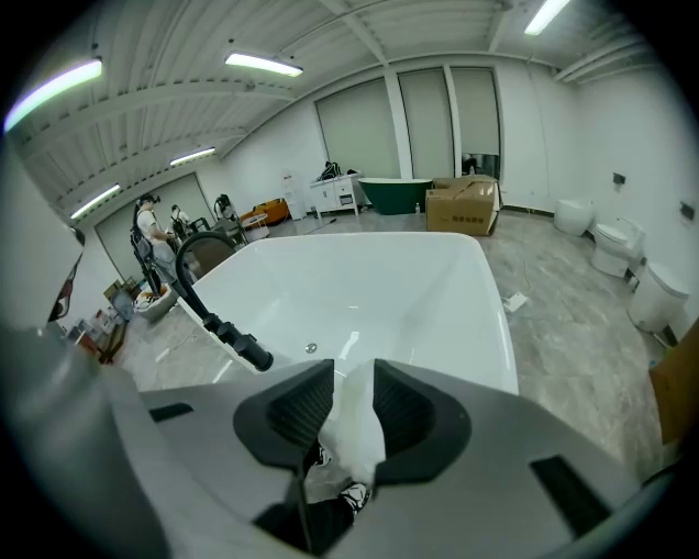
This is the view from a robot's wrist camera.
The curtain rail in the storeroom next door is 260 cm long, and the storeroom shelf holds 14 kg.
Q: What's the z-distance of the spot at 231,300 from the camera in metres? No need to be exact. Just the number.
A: 1.0
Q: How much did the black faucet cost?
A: Can't tell from the photo.
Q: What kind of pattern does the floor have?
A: Grey, marble-like veining.
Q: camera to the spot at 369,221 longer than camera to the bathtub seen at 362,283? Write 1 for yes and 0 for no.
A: 1
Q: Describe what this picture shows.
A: A gripper's black-tipped jaws hold something white over a white bathtub in a bright room with toilets, boxes, another tub and people in the background.
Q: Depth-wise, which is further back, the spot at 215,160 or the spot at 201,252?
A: spot at 215,160
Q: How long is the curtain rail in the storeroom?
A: The curtain rail is 260 cm long.
